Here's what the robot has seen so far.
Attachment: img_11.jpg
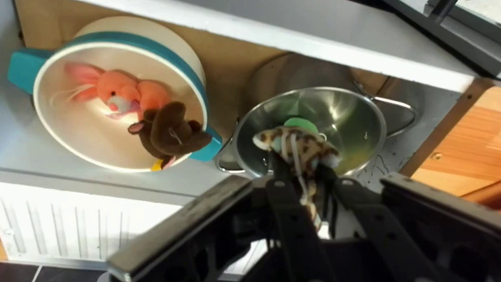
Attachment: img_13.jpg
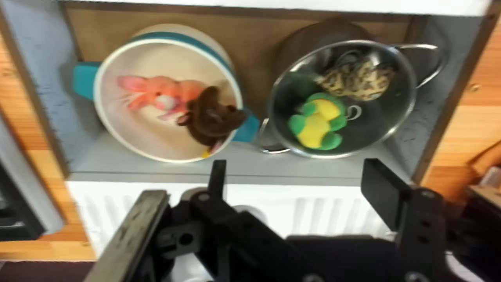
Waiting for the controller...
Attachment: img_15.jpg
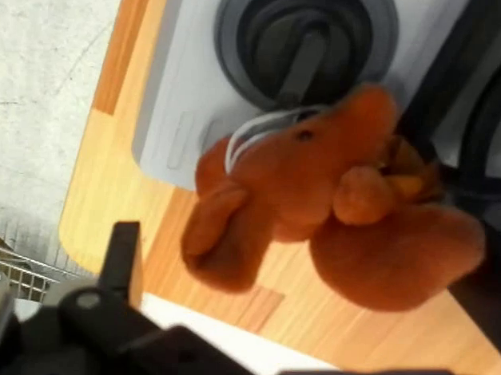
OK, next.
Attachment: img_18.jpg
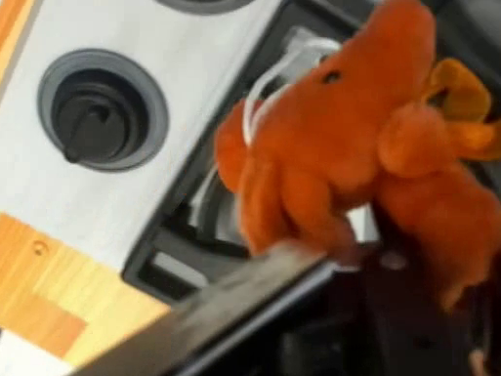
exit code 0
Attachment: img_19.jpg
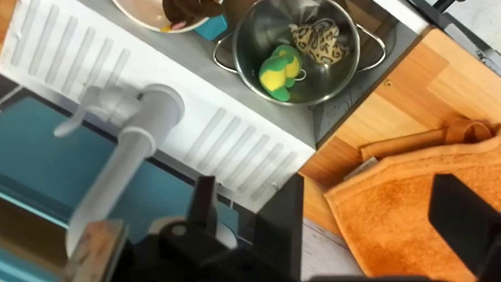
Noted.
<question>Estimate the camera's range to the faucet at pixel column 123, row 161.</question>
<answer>319 mm or so.</answer>
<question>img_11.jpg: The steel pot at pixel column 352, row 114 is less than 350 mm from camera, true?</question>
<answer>Yes</answer>
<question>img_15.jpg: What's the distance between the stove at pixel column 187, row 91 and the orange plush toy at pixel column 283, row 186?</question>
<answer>They're about 53 mm apart.</answer>
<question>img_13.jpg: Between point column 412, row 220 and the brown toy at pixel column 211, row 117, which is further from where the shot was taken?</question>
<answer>It's the brown toy at pixel column 211, row 117.</answer>
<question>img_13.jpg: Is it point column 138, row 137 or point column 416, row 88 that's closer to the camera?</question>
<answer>Point column 416, row 88, by the look of it.</answer>
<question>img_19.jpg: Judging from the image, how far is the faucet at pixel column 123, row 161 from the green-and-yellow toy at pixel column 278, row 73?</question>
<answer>About 193 mm, straight-line.</answer>
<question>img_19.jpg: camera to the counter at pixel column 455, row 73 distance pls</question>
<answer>I'd say 364 mm.</answer>
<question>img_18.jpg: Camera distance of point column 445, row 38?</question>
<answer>Approximately 218 mm.</answer>
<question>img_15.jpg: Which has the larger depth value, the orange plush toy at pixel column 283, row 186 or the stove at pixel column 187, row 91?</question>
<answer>My answer is the stove.</answer>
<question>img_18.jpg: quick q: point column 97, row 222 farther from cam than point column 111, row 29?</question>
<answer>Yes</answer>
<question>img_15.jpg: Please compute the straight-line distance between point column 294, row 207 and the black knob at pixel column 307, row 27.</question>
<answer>Roughly 49 mm.</answer>
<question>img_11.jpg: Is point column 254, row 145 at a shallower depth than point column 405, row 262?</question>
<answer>No</answer>
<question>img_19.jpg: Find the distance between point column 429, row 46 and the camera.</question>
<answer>352 mm, roughly.</answer>
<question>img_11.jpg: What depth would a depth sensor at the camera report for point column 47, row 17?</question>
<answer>Roughly 238 mm.</answer>
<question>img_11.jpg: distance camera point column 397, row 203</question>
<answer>Point column 397, row 203 sits about 122 mm away.</answer>
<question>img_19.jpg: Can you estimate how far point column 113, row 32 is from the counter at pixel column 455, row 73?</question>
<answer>Roughly 323 mm.</answer>
